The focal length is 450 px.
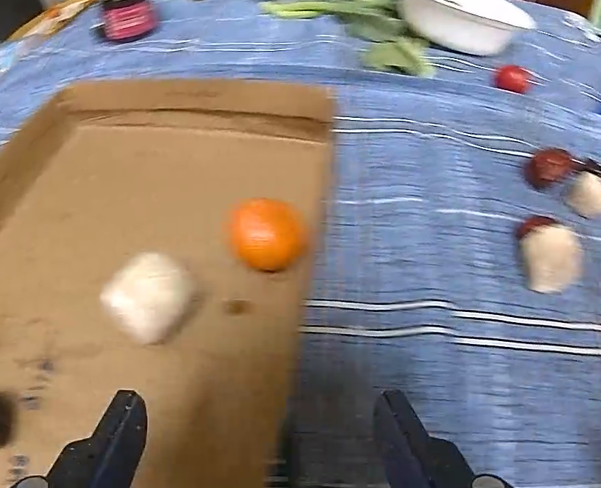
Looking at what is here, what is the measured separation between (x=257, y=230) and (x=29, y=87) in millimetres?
311

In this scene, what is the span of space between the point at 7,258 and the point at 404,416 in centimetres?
23.7

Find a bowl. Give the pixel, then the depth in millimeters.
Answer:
[459, 12], 348 millimeters

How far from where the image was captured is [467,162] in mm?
286

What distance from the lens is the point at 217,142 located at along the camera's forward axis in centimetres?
29.1

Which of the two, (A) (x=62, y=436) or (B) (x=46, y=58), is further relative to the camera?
(B) (x=46, y=58)

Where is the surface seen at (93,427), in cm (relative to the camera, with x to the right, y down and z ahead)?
(-8.8, 7.8, 16.4)

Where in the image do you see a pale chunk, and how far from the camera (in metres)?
[148,297], 0.176 metres

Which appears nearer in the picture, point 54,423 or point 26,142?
point 54,423

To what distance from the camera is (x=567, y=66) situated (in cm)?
41.4

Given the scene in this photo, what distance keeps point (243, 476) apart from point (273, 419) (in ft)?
0.090

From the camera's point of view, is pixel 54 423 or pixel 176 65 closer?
pixel 54 423

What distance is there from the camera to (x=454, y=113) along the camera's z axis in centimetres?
32.6

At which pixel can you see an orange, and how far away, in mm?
(266, 234), 204 mm

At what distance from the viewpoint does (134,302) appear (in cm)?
17.4

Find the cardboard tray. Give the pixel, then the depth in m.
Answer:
[146,97], 0.288 m

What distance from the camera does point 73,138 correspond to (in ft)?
0.990

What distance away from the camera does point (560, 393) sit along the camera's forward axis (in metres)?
0.182

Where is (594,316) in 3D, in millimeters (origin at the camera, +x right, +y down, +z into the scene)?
(168, 36, 211)

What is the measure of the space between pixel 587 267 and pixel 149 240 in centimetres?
25.9

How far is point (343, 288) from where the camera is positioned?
0.219 meters
